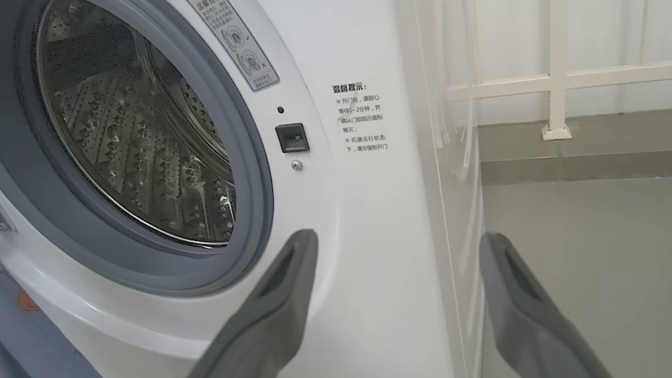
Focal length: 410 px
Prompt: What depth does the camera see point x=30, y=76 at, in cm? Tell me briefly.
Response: The estimated depth of point x=30, y=76 from the camera is 46.1 centimetres.

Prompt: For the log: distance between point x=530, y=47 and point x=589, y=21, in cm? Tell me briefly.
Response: The distance of point x=530, y=47 from point x=589, y=21 is about 13.5 centimetres.

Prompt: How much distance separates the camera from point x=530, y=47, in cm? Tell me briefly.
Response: From the viewpoint of this photo, point x=530, y=47 is 89.4 centimetres away.

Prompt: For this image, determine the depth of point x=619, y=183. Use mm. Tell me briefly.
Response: Seen from the camera, point x=619, y=183 lies at a depth of 866 millimetres.

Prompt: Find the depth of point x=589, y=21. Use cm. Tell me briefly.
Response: Seen from the camera, point x=589, y=21 lies at a depth of 83.1 centimetres.

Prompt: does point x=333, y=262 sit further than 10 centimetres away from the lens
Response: yes

